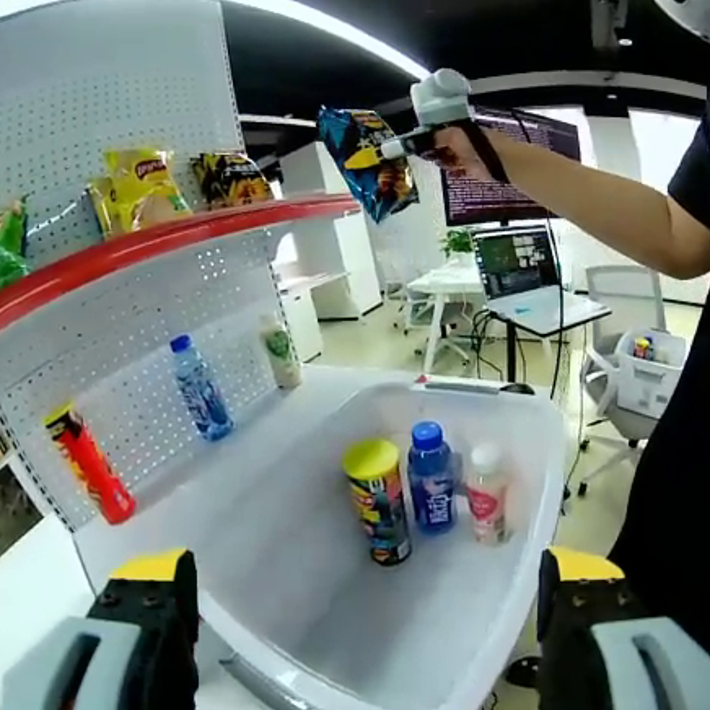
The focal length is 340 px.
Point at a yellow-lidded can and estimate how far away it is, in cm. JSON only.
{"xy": [376, 500], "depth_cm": 41.3}
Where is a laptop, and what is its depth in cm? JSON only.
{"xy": [518, 264], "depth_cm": 97.6}
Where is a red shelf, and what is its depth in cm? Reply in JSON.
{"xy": [127, 253], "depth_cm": 27.6}
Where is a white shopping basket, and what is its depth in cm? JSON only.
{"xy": [323, 631], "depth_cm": 39.9}
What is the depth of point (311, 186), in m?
3.955
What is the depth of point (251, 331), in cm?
76.3
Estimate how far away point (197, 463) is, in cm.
56.2
